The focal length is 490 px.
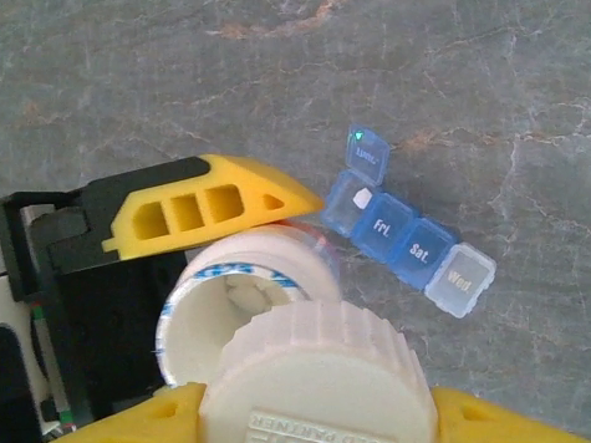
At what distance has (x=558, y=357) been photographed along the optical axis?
28.1 centimetres

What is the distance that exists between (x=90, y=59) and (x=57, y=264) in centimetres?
34.7

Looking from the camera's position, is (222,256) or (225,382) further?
(222,256)

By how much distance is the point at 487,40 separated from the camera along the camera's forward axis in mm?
287

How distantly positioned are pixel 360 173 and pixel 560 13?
146 millimetres

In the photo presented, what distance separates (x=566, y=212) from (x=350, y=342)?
249 mm

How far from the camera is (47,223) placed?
153 millimetres

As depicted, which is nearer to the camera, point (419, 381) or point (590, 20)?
point (419, 381)

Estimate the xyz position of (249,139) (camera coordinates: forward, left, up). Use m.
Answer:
(0.371, 0.034, 0.061)

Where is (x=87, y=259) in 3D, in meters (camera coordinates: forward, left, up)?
(0.150, 0.062, -0.012)

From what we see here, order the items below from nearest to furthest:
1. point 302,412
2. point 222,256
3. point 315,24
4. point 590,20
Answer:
point 302,412 → point 222,256 → point 590,20 → point 315,24

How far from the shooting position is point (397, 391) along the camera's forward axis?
0.08 metres

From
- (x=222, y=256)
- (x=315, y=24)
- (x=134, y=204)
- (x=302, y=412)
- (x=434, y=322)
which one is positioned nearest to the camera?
(x=302, y=412)

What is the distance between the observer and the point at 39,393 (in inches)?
6.21

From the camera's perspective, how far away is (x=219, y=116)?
382 millimetres

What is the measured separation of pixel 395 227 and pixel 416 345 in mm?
85

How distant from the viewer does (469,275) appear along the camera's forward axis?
282mm

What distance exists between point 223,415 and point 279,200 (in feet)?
0.27

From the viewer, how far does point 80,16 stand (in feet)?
1.45

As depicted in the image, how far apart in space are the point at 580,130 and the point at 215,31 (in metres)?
0.27

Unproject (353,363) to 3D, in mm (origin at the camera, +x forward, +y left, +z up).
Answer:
(75, -9, -22)

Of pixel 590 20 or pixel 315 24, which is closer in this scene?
pixel 590 20

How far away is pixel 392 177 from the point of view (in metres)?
0.32
